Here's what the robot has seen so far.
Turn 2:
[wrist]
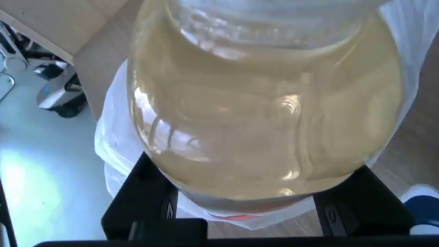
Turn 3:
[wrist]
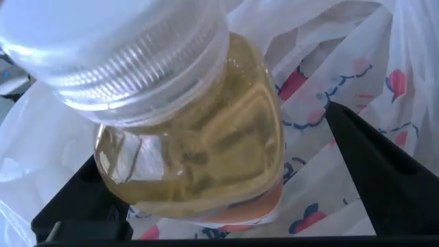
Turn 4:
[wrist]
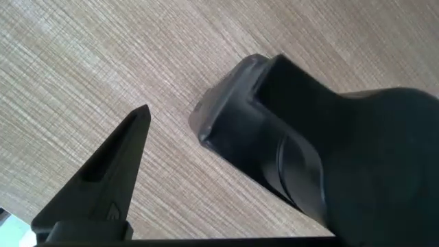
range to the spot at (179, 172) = 18 cm
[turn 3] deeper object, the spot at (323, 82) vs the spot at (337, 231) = The spot at (323, 82)
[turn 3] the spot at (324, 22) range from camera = 20 cm
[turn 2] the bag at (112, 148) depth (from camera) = 18 cm
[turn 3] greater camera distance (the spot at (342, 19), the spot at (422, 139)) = The spot at (342, 19)
